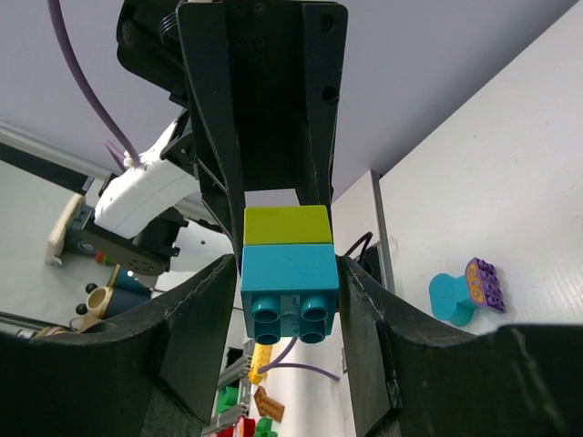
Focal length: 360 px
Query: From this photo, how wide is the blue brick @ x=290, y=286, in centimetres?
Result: 3.0
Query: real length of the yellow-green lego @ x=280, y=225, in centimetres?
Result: 3.1
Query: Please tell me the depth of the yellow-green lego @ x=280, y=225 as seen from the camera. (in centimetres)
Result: 13.1
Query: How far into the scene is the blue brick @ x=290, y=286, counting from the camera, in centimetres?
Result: 11.2
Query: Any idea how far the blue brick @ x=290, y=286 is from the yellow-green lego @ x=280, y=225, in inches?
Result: 1.1
